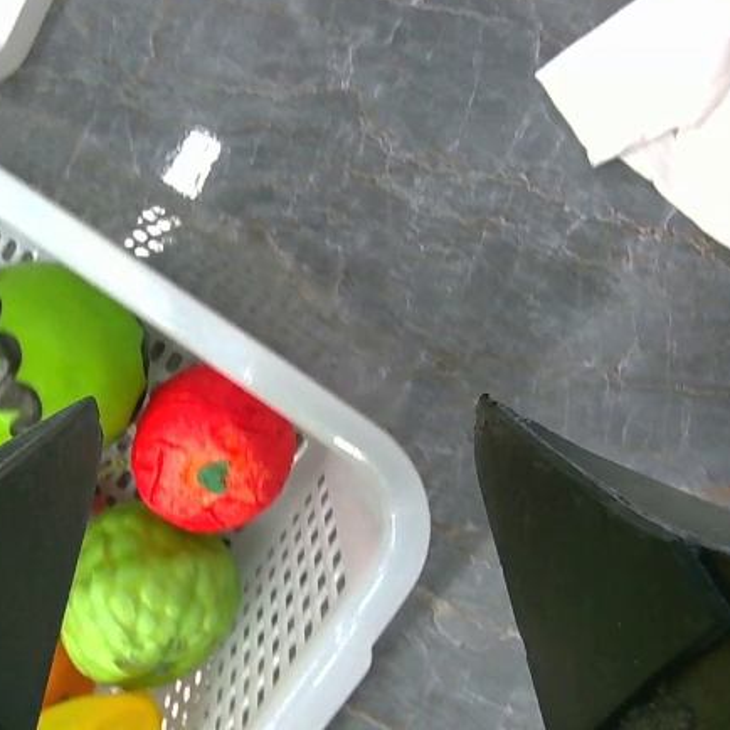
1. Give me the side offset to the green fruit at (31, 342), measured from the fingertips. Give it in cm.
Left by 8.9 cm
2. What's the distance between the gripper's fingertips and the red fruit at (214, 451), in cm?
9.5 cm
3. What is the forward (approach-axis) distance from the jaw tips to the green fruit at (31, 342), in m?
0.063 m
